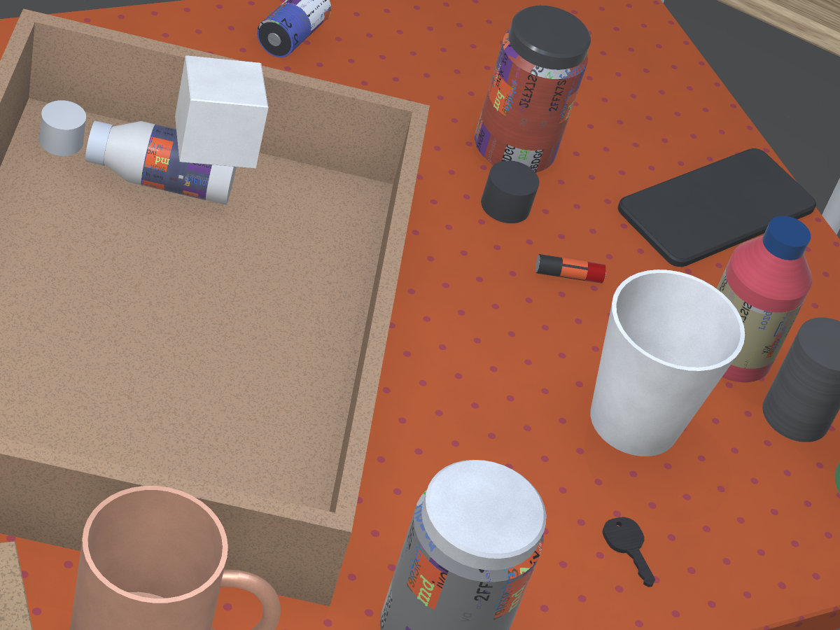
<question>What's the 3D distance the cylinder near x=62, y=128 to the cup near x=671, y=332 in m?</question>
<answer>around 0.45 m</answer>
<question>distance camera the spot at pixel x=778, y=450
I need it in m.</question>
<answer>around 1.37 m</answer>
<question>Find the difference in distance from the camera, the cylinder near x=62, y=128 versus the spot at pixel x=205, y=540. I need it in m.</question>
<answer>around 0.29 m</answer>
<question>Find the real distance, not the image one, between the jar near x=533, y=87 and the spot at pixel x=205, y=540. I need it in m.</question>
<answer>around 0.49 m</answer>
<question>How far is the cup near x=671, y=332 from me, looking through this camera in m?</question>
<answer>around 1.35 m</answer>
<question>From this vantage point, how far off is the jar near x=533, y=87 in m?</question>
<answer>around 1.45 m</answer>
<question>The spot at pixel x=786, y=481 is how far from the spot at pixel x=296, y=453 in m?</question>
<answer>around 0.34 m</answer>
